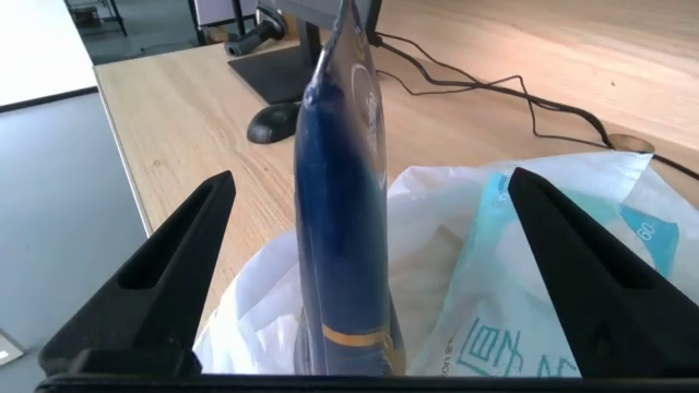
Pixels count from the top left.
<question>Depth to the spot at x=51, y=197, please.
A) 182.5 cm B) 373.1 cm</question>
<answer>A</answer>
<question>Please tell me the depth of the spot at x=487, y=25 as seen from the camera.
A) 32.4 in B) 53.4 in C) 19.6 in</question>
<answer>C</answer>
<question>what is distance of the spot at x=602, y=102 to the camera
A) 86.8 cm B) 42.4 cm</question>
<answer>B</answer>
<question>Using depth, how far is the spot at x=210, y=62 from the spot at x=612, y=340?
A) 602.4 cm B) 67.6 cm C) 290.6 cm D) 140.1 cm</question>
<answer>B</answer>
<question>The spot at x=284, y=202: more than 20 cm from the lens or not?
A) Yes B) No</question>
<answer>A</answer>
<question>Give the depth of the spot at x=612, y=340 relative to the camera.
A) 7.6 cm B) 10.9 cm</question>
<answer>A</answer>
